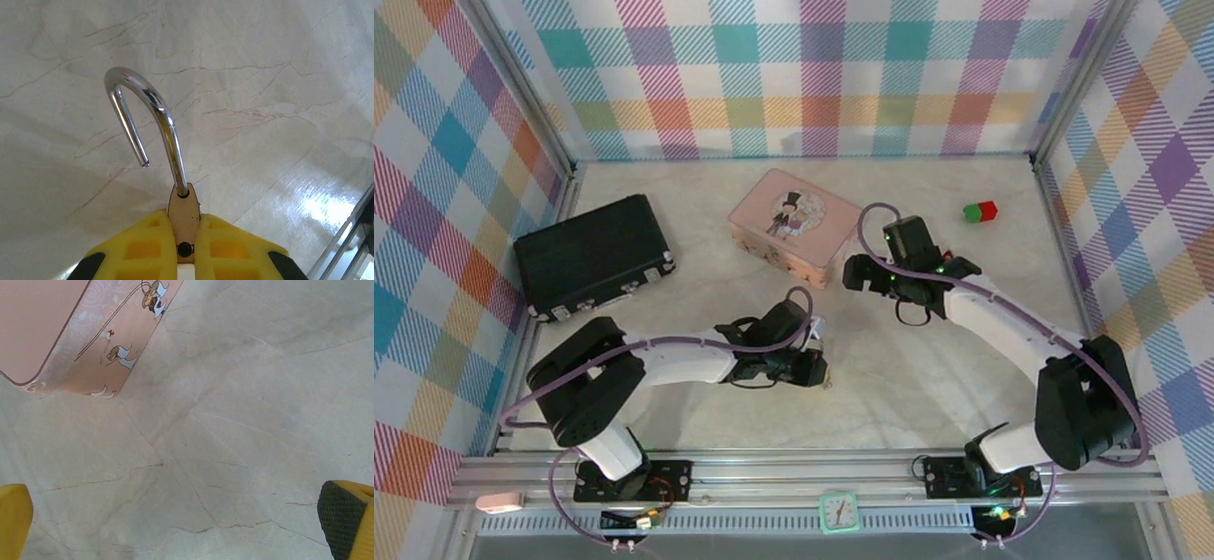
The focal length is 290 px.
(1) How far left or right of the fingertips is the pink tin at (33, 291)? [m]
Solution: Left by 0.079m
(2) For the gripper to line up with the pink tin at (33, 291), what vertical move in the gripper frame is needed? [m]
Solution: Up by 0.049m
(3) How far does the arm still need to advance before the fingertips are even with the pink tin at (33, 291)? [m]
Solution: 0.103m
